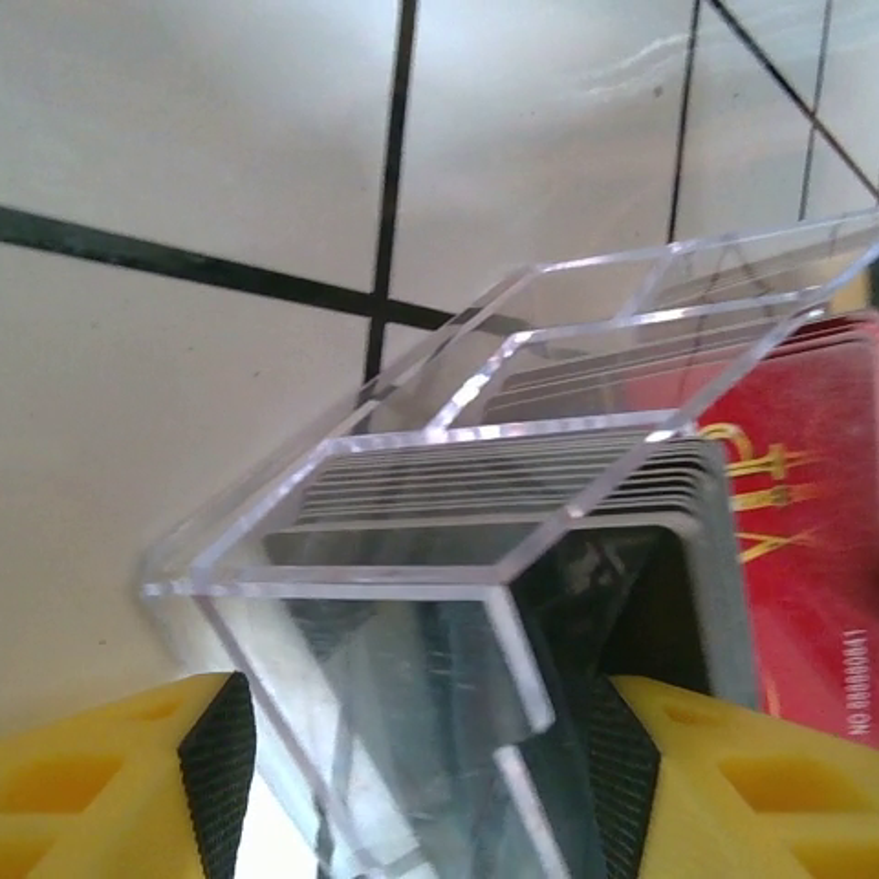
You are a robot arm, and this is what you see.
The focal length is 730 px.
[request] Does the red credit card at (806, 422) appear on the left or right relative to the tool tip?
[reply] Right.
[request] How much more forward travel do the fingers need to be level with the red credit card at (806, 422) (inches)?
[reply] 0.9 inches.
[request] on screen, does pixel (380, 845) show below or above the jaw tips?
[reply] Below.
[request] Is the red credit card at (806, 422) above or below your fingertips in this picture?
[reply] Above.
